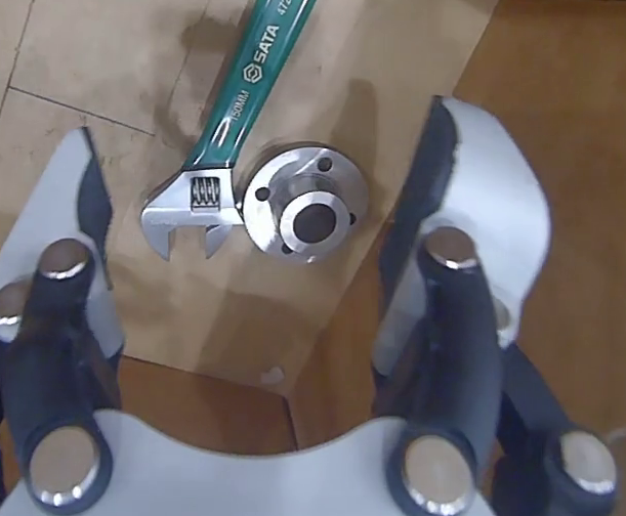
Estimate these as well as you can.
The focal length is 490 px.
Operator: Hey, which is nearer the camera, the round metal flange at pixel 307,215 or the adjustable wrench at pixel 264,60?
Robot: adjustable wrench
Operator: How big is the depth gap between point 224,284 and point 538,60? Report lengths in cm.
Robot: 6.8
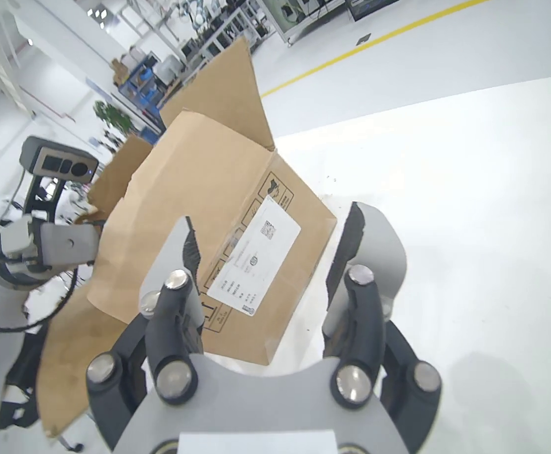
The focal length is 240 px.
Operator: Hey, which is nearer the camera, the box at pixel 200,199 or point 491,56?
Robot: box at pixel 200,199
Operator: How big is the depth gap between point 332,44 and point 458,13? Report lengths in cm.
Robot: 99.0
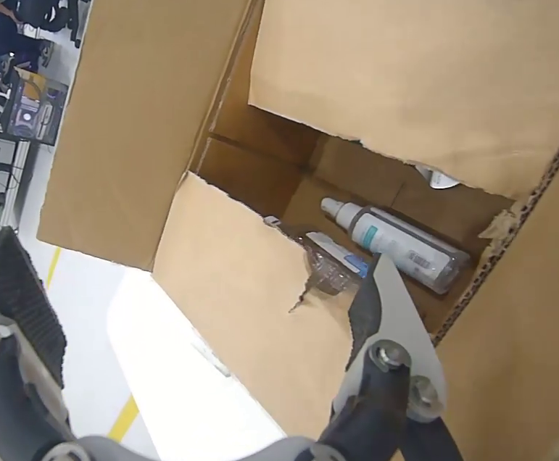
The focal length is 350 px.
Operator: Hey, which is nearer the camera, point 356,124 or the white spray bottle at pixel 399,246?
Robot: point 356,124
